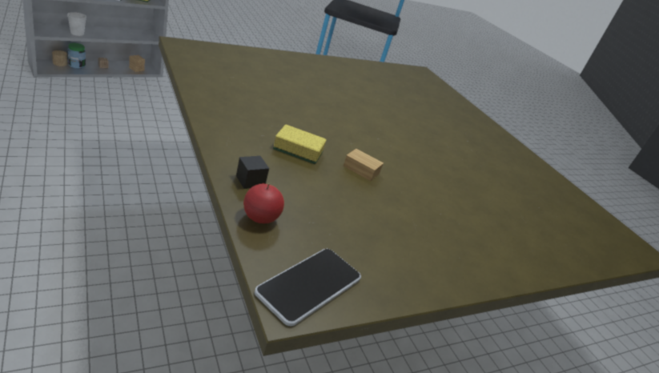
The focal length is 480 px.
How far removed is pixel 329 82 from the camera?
1.375 m

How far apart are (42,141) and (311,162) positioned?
4.382 ft

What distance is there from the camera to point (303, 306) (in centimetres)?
64.9

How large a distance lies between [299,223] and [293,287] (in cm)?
15.6

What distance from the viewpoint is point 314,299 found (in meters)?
0.665

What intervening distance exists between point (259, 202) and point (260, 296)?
160 millimetres

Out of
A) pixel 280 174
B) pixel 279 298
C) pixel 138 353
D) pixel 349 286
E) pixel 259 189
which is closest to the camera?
pixel 279 298

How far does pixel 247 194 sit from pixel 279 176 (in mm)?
154

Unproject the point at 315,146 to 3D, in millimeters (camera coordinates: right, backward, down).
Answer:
(-28, -970, -81)

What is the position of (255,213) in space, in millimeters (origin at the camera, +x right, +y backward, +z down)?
(-116, -749, 42)

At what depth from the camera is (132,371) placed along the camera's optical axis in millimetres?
1164

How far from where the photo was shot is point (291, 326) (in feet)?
2.061

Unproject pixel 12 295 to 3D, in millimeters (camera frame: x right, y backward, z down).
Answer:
(-825, -1246, 284)

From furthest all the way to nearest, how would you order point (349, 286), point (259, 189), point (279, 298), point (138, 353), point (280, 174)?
point (138, 353) → point (280, 174) → point (259, 189) → point (349, 286) → point (279, 298)

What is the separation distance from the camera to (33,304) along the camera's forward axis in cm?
124.1

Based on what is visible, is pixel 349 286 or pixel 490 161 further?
pixel 490 161

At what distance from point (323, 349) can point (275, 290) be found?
77.6 cm

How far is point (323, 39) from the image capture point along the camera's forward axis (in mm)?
2806

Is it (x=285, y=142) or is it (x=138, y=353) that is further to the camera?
(x=138, y=353)

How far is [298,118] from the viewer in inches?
44.46

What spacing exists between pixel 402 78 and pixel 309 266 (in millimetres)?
1012

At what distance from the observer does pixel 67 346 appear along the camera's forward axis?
1174 millimetres
